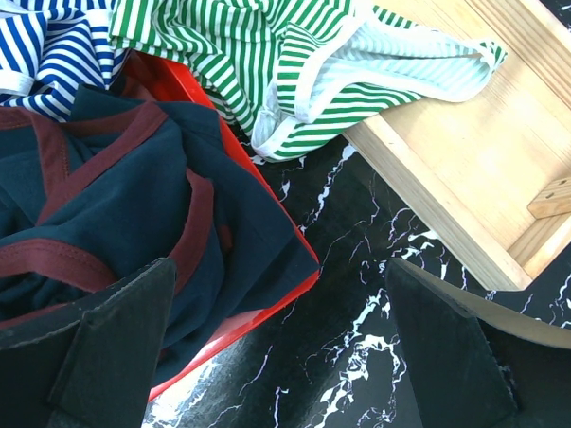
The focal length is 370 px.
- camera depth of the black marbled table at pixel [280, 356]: 352 millimetres
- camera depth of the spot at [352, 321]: 363 millimetres
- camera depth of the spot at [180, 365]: 238 millimetres
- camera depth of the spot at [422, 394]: 112 millimetres
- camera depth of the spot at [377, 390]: 354 millimetres
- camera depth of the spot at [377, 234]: 381 millimetres
